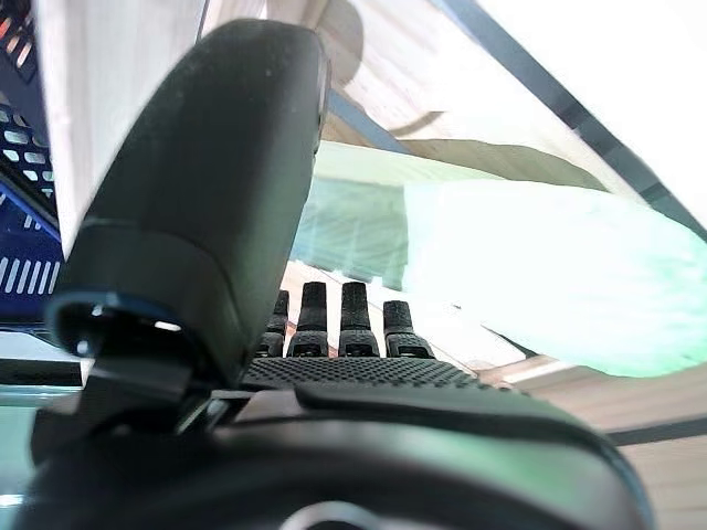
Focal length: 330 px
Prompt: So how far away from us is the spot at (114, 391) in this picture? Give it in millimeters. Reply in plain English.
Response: In this image, the depth of the spot at (114, 391) is roughly 51 millimeters.

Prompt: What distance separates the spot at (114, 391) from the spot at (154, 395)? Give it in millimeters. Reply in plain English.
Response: The spot at (154, 395) lies at a distance from the spot at (114, 391) of about 6 millimeters.

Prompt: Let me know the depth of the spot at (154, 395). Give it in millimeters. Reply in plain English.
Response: Seen from the camera, the spot at (154, 395) lies at a depth of 51 millimeters.

